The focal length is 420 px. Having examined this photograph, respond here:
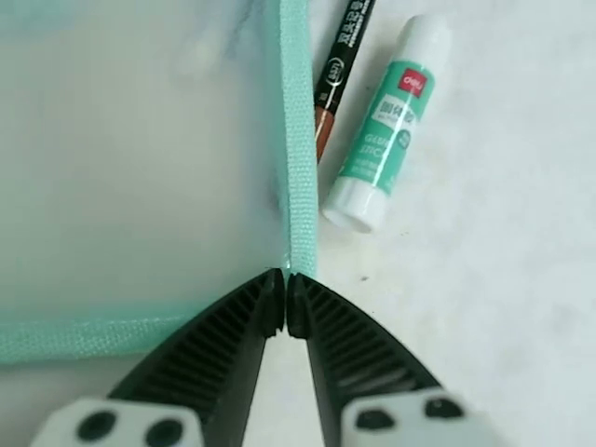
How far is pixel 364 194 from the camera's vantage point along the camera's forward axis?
5.73 inches

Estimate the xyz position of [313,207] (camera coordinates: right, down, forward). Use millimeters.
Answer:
(2, -6, 143)

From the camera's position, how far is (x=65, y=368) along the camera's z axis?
0.438 feet

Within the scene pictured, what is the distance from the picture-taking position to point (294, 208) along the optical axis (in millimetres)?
143

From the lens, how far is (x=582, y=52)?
0.603 ft

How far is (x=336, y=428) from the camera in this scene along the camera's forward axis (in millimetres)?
77

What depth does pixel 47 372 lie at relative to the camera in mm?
133

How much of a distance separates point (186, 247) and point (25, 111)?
0.242 ft

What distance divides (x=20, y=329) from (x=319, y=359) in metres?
0.10

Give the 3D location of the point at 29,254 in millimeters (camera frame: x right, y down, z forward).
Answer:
(-91, 10, 139)

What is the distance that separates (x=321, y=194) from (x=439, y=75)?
6.3 cm

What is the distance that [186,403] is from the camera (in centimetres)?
7.9

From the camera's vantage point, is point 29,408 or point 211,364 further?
point 29,408

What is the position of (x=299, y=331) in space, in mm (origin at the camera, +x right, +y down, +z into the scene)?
(-2, 30, 116)

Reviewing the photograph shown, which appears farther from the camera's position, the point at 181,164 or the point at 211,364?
the point at 181,164

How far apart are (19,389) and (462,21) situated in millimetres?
214

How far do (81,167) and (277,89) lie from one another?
7.4 centimetres

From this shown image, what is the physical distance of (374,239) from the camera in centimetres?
15.7

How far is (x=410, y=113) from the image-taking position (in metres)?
0.15

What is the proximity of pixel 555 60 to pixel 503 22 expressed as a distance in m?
0.03

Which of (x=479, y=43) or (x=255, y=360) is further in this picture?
(x=479, y=43)
